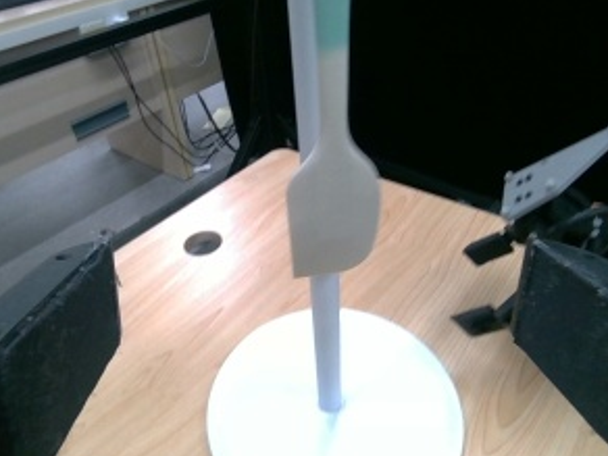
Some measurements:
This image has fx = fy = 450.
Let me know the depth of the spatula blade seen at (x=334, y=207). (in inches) Roughly 8.8 inches.
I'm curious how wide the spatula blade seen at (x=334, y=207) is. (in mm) I'd put it at 45 millimetres.
